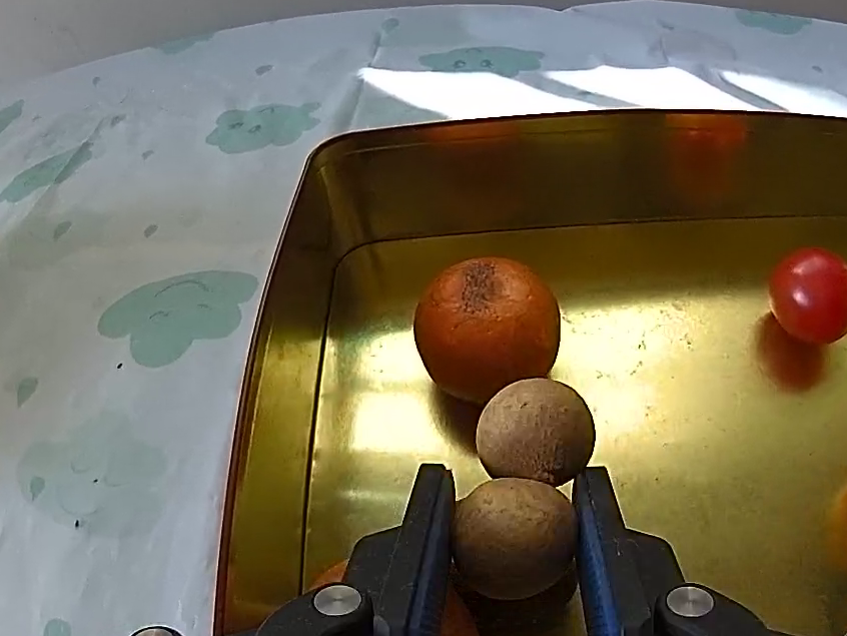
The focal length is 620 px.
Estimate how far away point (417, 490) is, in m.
0.106
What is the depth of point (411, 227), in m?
0.221
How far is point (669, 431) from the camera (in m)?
0.172
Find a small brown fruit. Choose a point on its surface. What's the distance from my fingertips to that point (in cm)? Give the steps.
Where the fingertips would meet: at (509, 481), depth ~ 13.1 cm
Small brown fruit: at (537, 429), depth ~ 11.9 cm
Ahead = object depth - fingertip depth = 11.9 - 13.1 = -1.2 cm
Right of the fingertips ~ 0.6 cm
Down from the fingertips ~ -1.4 cm
Straight-line distance = sqrt(ahead**2 + right**2 + down**2) = sqrt((-1.2)**2 + 0.6**2 + (-1.4)**2) = 1.9 cm
